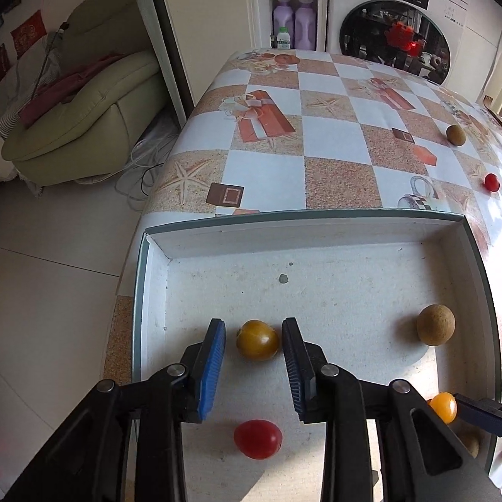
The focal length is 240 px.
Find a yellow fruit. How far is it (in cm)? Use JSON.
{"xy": [256, 338], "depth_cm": 11.0}
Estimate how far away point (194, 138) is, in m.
0.200
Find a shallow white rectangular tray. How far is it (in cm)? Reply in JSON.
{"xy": [362, 270], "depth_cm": 14.1}
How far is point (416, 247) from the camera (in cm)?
14.4
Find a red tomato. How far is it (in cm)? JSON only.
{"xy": [258, 440], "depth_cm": 9.1}
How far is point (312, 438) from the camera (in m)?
0.104
